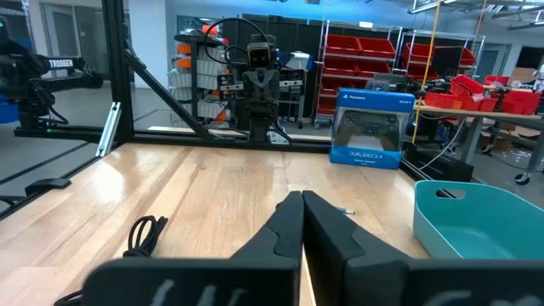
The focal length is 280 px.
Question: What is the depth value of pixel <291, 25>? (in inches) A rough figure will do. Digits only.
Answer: 150

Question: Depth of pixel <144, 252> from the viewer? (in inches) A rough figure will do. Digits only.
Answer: 12

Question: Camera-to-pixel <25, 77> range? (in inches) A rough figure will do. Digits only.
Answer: 26

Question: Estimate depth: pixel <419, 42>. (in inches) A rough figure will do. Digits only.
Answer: 154

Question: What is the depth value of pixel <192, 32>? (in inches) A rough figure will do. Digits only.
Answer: 89

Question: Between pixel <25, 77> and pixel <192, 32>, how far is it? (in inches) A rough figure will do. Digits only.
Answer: 71

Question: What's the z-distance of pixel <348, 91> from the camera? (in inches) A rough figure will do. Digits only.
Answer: 25

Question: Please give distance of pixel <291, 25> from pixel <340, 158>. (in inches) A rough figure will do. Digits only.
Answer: 142

